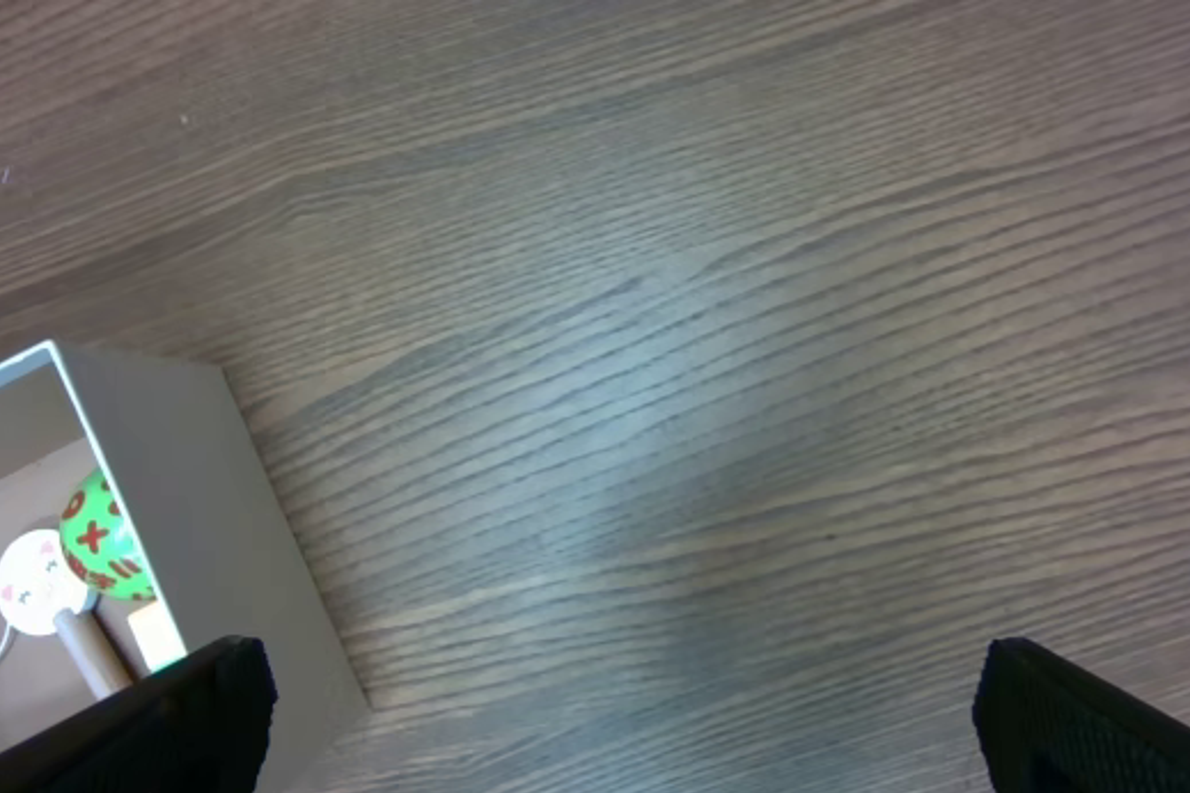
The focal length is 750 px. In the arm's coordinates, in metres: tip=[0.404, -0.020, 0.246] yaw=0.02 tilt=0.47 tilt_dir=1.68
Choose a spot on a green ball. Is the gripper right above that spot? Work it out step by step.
Green ball: pixel (102, 551)
Going straight down, the gripper lands at: (639, 505)
Offset right in the picture ≈ -0.216 m
Offset up in the picture ≈ -0.015 m
Picture right, in the arm's axes = (cos(yaw), sin(yaw)) = (cos(0.02), sin(0.02)) = (1.000, 0.020)
Picture up, in the arm's axes = (-sin(yaw), cos(yaw)) = (-0.020, 1.000)
Move = offset right × picture right + offset up × picture up = -0.216 × (1.000, 0.020) + (-0.015) × (-0.020, 1.000) = (-0.216, -0.019) m
Goal = tip + move = (0.404, -0.020) + (-0.216, -0.019) = (0.188, -0.039) m
Length of the move = √((-0.216)² + (-0.019)²) = 0.217 m
Lined up (within 0.02 m)? 0.217 ≥ 0.02, so no
